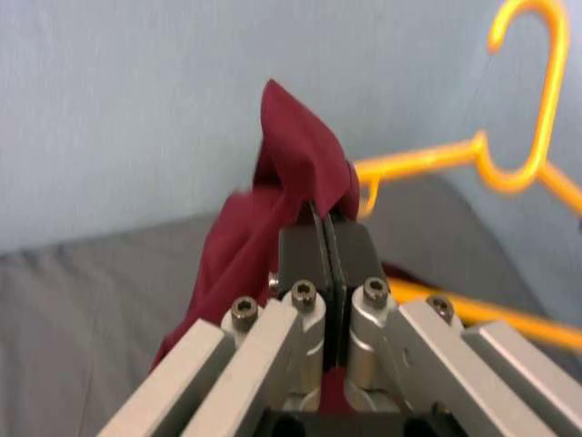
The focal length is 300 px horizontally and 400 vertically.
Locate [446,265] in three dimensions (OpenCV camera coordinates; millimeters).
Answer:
(289, 63, 534)

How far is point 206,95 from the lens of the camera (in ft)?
1.58

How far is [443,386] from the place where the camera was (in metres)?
0.07

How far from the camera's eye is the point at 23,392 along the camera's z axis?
1.275ft

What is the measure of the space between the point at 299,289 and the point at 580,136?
0.56 metres

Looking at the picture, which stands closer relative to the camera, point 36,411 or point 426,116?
point 36,411

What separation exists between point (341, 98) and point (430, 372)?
1.699 feet

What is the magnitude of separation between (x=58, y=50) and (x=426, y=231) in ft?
2.10

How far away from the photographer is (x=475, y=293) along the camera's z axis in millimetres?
498

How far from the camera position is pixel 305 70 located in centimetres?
49.8

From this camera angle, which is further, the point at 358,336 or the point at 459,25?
the point at 459,25

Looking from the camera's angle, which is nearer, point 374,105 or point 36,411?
point 36,411

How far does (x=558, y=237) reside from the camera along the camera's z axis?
0.48m

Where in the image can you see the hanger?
[409, 164]

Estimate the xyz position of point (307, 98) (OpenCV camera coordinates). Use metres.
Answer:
(0.035, -0.162, 0.528)

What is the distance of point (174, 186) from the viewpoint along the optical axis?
56.4 cm

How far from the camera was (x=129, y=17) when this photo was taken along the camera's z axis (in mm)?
394

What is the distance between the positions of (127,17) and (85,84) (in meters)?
0.10
